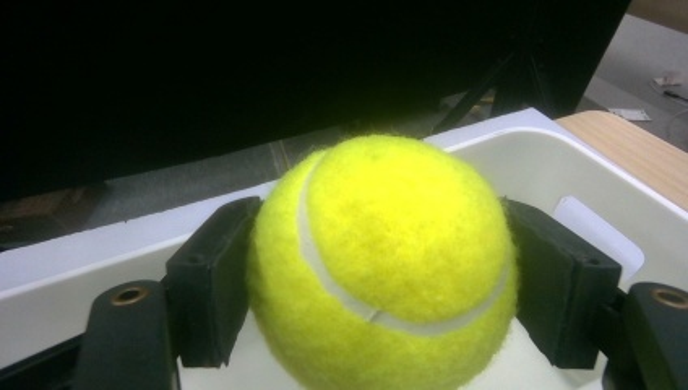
Operator: Is the spot at pixel column 68, row 268 in front of the ball at column 382, row 262, as seen from the camera? (Y/N)
Robot: N
Operator: I need the actual distance from the spot at pixel column 51, row 187 to the ball at column 382, row 262, not the on-screen one. Tell me briefly.
Robot: It's about 49 in.
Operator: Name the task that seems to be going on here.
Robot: Grasping a ball.
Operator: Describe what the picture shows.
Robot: A black gripper holds a fuzzy yellow ball with a pale seam above a white tray.
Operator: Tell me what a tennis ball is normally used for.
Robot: Playing tennis.
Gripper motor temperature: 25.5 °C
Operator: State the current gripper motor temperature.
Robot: The gripper motor temperature is 25.5 °C.
